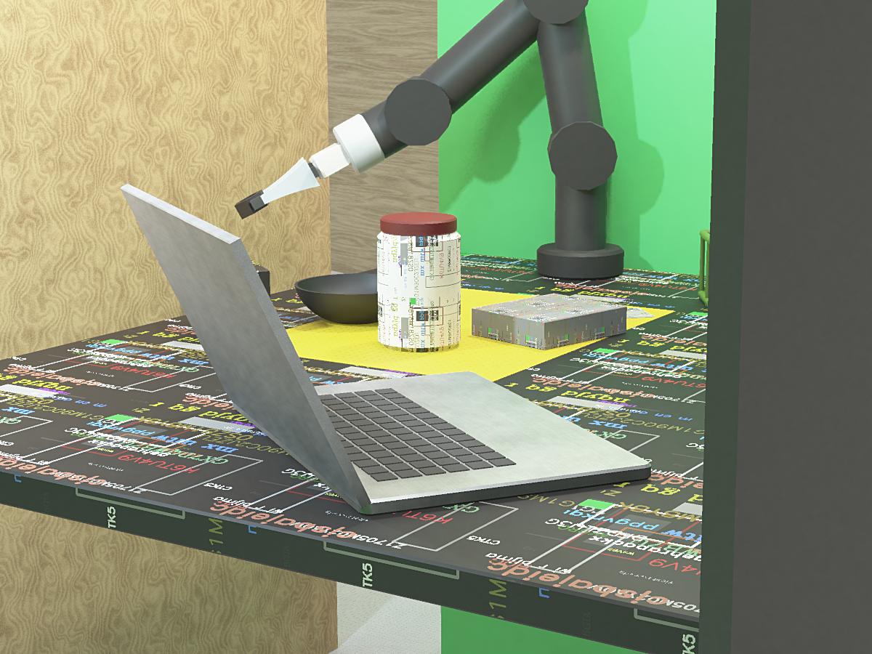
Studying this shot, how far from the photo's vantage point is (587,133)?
206.3cm

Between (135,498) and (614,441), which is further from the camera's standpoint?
(614,441)

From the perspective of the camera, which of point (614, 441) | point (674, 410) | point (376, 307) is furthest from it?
point (376, 307)

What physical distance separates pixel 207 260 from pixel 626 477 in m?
0.348

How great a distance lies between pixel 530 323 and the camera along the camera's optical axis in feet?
5.557

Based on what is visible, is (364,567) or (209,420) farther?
(209,420)

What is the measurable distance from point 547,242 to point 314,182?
13.50 inches

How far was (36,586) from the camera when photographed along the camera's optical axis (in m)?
2.028

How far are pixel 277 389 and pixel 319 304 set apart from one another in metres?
0.595

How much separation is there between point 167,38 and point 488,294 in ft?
1.776

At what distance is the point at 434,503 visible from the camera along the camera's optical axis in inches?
46.09

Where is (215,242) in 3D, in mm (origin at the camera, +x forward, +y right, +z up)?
(1121, -150, 58)

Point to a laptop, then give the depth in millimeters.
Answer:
(373, 420), 1364 millimeters

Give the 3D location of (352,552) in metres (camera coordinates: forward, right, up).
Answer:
(1.097, -0.055, -0.150)

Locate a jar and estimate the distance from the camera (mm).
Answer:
(418, 282), 1659 mm

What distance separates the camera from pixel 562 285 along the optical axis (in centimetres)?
205.8

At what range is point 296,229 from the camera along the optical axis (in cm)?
239.0

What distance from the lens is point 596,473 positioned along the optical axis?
1.218m

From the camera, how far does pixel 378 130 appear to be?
212.2 cm
